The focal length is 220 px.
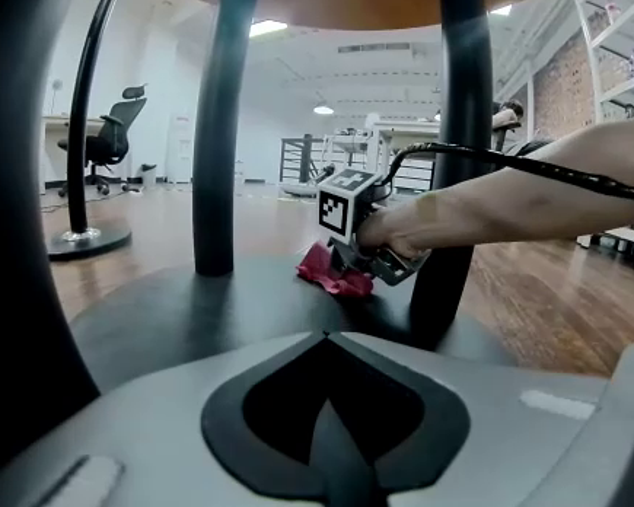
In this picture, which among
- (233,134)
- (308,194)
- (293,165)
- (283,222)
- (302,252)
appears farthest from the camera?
(293,165)

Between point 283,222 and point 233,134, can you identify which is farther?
point 283,222

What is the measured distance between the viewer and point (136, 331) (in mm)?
225

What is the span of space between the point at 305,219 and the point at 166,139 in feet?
11.189

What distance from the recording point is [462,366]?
7.0cm

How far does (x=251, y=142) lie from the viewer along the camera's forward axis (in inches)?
165.75

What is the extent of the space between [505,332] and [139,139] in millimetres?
4034

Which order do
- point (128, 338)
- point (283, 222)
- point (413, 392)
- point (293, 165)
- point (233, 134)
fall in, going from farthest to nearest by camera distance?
point (293, 165) → point (283, 222) → point (233, 134) → point (128, 338) → point (413, 392)

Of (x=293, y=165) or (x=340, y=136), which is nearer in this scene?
(x=340, y=136)

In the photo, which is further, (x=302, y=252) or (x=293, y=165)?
(x=293, y=165)

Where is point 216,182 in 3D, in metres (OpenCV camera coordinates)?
(-0.170, -0.116, 0.340)

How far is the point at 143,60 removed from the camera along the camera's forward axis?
2001 mm

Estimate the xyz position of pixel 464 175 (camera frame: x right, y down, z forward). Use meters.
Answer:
(0.196, -0.100, 0.247)

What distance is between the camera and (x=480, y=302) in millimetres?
363

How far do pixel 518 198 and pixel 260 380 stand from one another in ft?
0.774

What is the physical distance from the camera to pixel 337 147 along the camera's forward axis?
3193mm

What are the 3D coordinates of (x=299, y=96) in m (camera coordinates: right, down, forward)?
(-0.437, -3.663, 4.401)

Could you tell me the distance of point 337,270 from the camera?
383 millimetres

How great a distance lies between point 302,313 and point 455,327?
0.744ft

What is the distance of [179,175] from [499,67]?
599.4 cm

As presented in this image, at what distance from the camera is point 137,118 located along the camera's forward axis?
231.4cm

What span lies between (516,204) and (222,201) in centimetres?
40.3

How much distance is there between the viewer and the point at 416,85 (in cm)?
355.8
